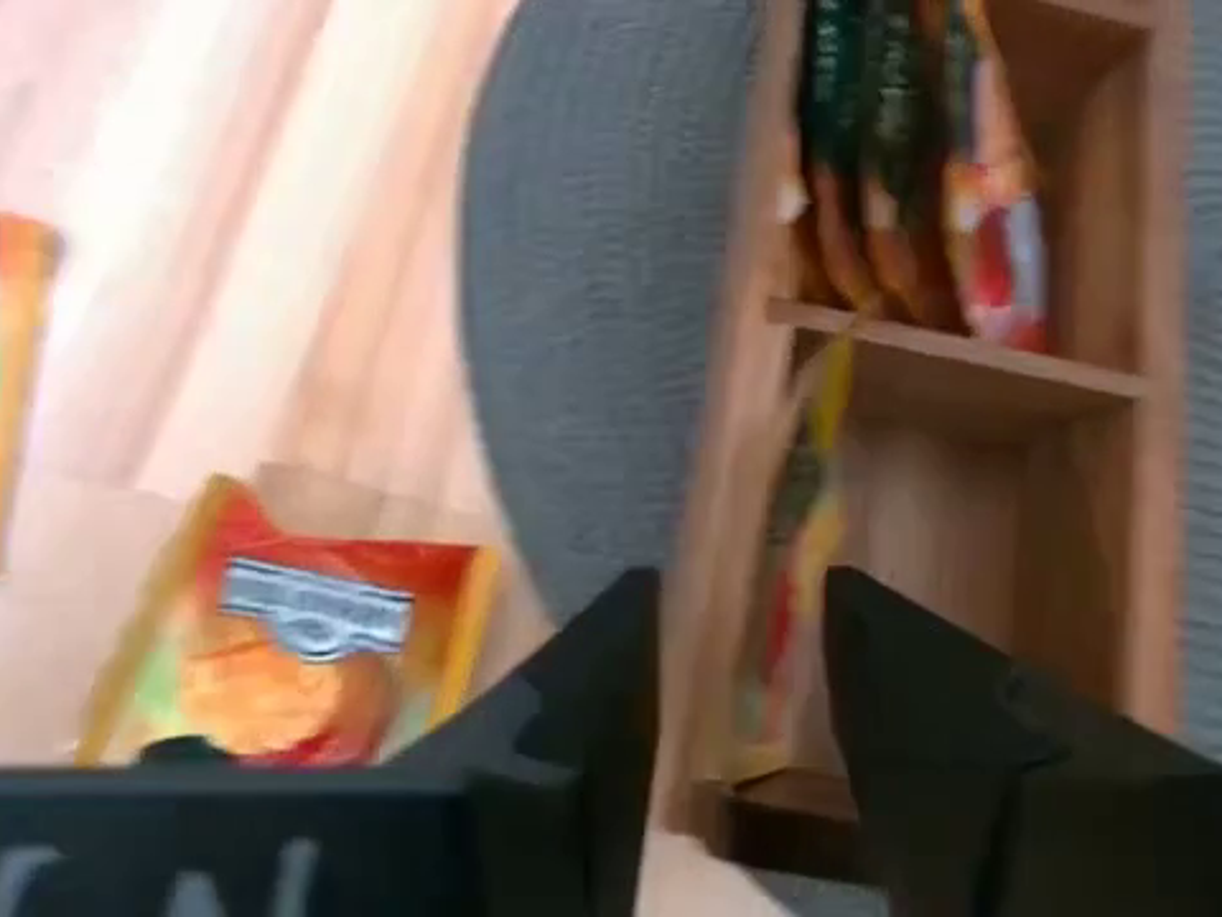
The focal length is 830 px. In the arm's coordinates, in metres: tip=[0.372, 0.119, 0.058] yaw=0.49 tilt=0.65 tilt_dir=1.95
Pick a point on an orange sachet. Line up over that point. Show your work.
Orange sachet: at (790, 546)
Going straight down, the gripper lands at: (734, 619)
Gap right in the picture ≈ 0.009 m
Gap up in the picture ≈ 0.010 m
Picture right, in the arm's axes = (cos(yaw), sin(yaw)) = (cos(0.49), sin(0.49)) = (0.882, 0.471)
Picture up, in the arm's axes = (-sin(yaw), cos(yaw)) = (-0.471, 0.882)
Move = gap right · picture right + gap up · picture up = 0.009 · (0.882, 0.471) + 0.010 · (-0.471, 0.882) = (0.003, 0.013) m
New position = tip + move = (0.372, 0.119) + (0.003, 0.013) = (0.375, 0.132) m
Length of the move = √(0.003² + 0.013²) = 0.013 m
Lined up before moving (within 0.02 m)? 0.013 < 0.02, so yes
